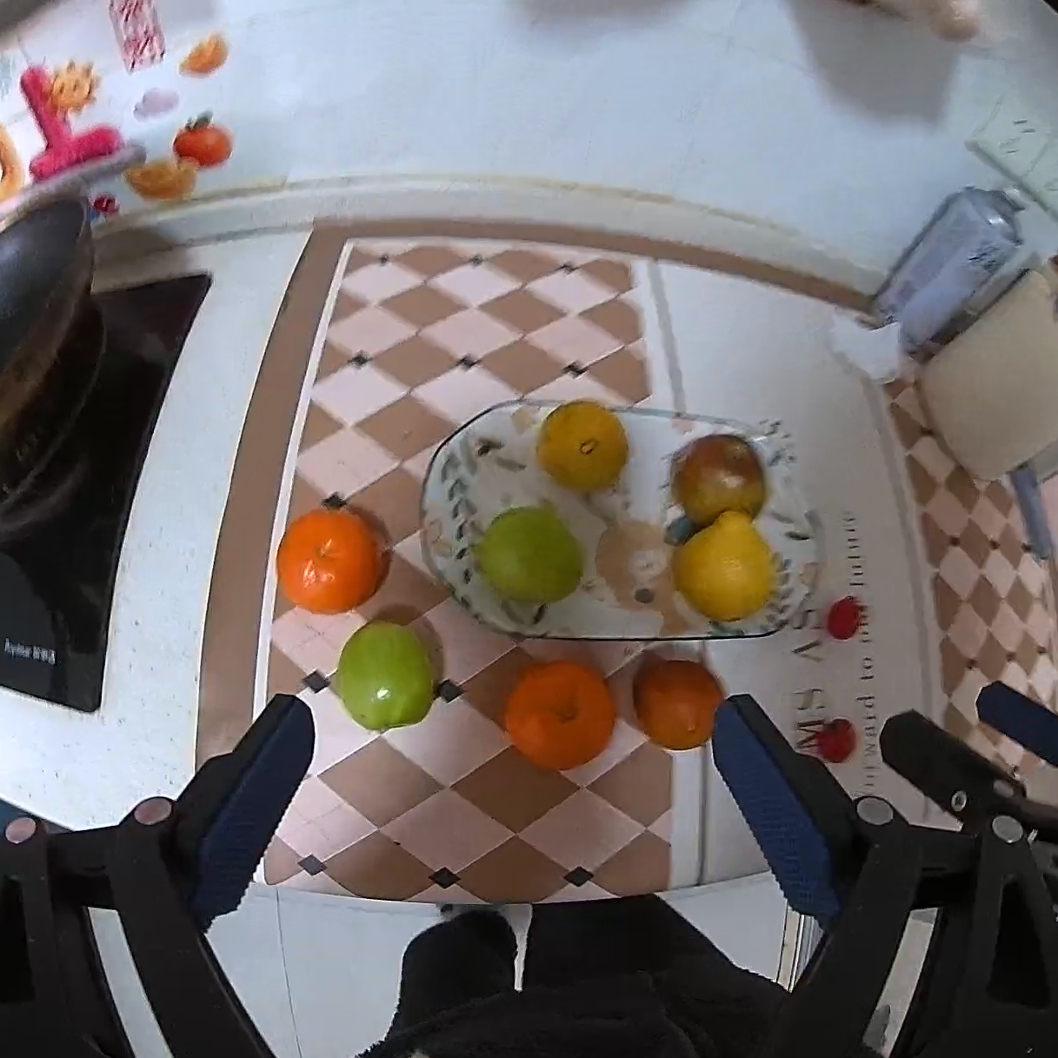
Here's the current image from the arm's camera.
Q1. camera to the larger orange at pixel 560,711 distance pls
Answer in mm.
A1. Roughly 274mm

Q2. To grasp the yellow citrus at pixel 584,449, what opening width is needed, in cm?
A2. Roughly 5.5cm

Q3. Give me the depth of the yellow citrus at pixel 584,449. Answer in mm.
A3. Roughly 303mm

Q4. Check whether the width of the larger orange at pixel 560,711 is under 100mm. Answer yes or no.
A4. Yes

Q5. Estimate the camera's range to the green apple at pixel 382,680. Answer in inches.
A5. Roughly 10.6in

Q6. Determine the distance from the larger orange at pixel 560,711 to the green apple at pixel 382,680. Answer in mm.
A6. Roughly 95mm

